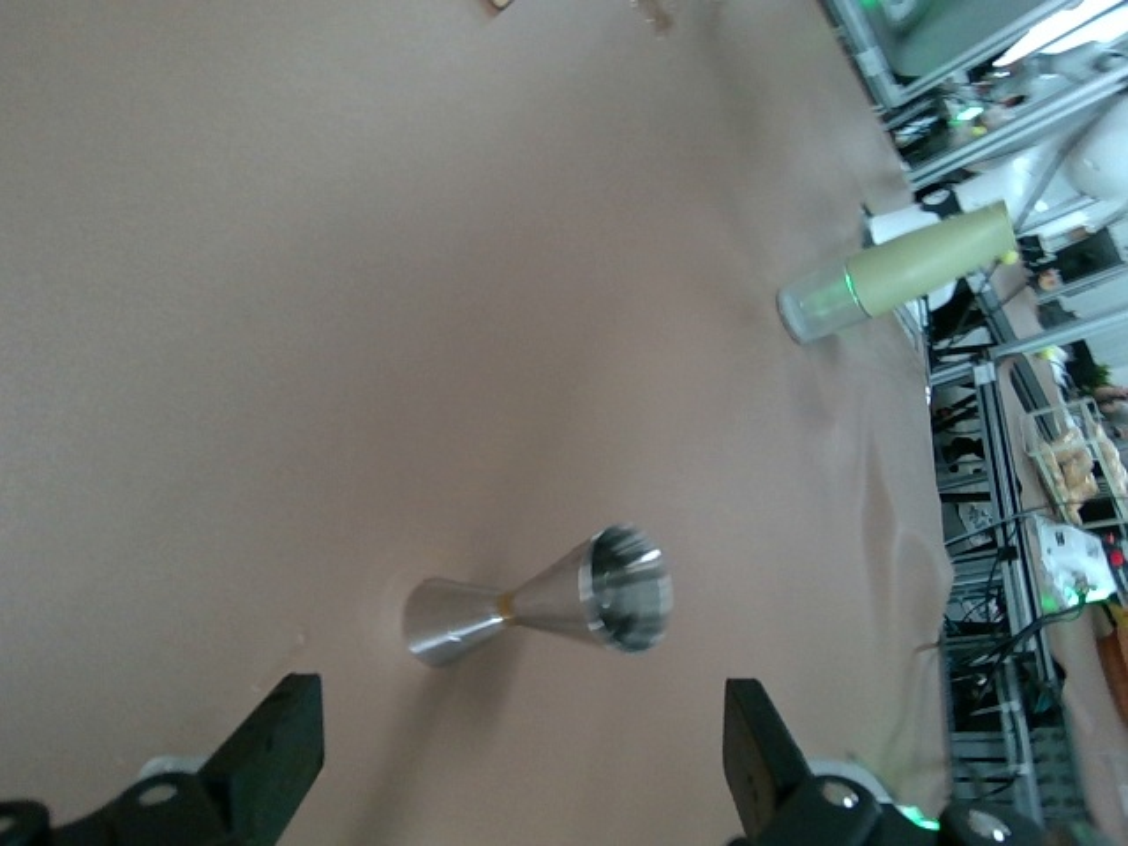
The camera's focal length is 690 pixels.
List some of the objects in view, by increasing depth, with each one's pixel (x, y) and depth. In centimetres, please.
silver metal jigger: [614, 591]; 27.0 cm
light green bottle: [908, 267]; 68.9 cm

